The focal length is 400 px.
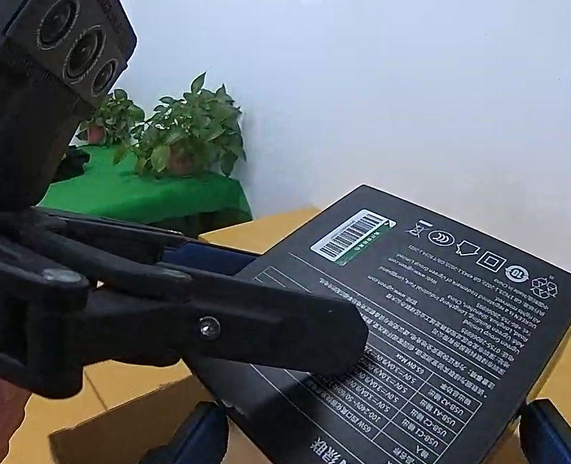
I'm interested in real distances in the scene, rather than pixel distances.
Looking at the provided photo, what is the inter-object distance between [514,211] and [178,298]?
2.821 ft

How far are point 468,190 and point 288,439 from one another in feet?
2.836

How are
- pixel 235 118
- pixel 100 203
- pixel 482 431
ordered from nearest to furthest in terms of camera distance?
pixel 482 431 < pixel 100 203 < pixel 235 118

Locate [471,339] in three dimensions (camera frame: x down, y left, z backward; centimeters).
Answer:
(2.8, -4.9, -9.4)

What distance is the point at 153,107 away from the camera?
1.840m

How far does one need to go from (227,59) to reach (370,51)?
2.042 ft

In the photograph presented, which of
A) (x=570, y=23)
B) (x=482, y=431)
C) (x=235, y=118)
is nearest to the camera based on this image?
(x=482, y=431)

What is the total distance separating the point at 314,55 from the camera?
42.53 inches

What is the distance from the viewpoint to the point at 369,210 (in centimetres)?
13.6

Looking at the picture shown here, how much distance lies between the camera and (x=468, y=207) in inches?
33.07

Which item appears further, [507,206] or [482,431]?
[507,206]

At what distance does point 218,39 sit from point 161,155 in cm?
53.4

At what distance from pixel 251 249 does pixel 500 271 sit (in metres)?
0.781

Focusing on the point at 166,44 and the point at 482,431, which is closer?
the point at 482,431

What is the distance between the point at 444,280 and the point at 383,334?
2.7cm

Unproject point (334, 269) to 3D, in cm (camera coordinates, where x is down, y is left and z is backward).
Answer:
(1.1, -1.4, -11.8)

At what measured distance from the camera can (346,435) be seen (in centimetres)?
8.3

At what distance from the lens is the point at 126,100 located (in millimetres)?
2044

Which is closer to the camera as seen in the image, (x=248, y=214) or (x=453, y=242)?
(x=453, y=242)

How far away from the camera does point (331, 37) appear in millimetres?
1025

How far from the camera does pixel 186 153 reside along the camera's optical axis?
1.305m

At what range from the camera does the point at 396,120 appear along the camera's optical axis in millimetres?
934

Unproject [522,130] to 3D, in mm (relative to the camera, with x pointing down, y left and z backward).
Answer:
(-231, -479, -712)
